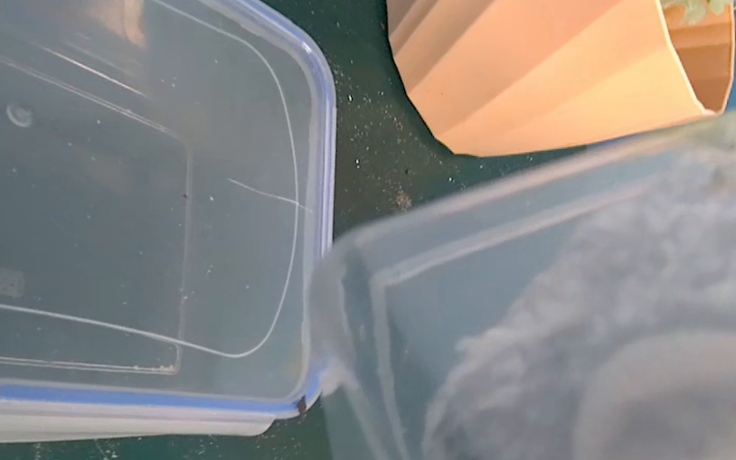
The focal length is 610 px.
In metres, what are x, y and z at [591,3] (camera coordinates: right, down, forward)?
(0.118, -0.108, 0.331)

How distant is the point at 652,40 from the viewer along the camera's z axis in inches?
12.83

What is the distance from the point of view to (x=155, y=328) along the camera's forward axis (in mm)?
289

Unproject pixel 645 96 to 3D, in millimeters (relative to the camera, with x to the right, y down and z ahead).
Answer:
(162, -70, 356)

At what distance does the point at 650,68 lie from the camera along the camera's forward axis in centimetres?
33.8

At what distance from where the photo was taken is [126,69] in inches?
11.99

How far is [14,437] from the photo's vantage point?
24.2cm

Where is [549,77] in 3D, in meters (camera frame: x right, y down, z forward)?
(0.109, -0.082, 0.372)

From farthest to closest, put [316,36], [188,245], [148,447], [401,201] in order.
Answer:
[401,201]
[316,36]
[188,245]
[148,447]

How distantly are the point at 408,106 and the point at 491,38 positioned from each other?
0.279 feet

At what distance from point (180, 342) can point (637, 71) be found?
277mm

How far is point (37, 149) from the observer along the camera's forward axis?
10.66 inches

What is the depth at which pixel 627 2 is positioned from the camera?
319mm

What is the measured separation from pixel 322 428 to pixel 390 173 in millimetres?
168

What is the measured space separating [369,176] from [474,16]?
109 millimetres

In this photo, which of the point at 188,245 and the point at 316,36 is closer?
the point at 188,245

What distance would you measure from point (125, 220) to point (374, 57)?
20.7 cm

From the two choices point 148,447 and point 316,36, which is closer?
point 148,447

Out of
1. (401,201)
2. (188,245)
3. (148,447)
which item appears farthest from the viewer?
(401,201)

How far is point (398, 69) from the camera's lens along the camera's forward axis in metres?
0.445

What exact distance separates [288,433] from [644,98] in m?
0.271

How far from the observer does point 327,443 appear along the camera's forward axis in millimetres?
347
